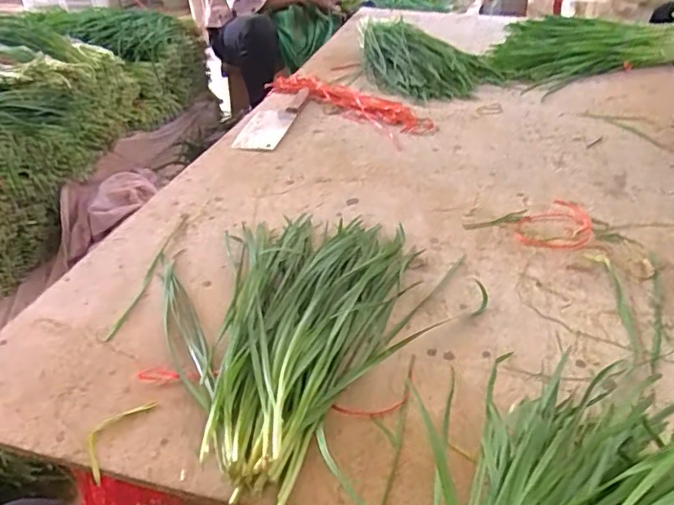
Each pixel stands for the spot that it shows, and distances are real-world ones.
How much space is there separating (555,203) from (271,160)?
49.2cm

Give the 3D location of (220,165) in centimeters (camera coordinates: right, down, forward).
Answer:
(-21.0, -15.7, 102.3)

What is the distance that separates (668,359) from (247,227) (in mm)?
556

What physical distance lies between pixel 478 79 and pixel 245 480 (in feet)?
3.57

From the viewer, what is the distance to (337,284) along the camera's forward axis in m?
0.68

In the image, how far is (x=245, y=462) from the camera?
1.580ft

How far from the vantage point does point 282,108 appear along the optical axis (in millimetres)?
1238

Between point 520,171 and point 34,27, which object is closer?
point 520,171

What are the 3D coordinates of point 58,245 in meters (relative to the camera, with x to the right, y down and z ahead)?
(-0.705, -0.017, 1.439)

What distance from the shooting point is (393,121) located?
3.763 feet

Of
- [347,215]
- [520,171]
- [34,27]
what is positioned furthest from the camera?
[34,27]

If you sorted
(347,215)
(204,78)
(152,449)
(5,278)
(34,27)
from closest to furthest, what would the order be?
(152,449) → (347,215) → (5,278) → (34,27) → (204,78)

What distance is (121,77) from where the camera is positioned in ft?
5.09

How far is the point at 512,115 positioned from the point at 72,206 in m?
1.09

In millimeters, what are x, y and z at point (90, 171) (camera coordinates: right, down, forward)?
(-640, -211, 1474)

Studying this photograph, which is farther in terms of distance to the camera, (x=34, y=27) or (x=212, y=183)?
(x=34, y=27)

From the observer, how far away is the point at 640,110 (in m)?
1.15

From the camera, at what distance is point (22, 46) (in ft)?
4.67

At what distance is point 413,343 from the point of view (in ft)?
2.02

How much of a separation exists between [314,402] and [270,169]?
1.843 feet

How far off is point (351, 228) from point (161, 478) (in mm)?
432

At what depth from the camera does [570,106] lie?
118.7 cm

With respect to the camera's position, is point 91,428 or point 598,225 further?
point 598,225
